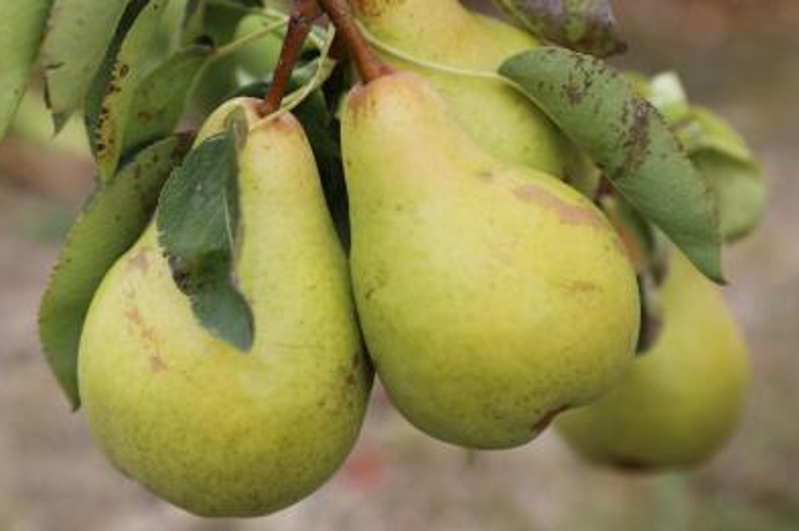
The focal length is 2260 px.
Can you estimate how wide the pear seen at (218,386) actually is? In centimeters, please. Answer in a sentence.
That'd be about 7.2 centimeters.
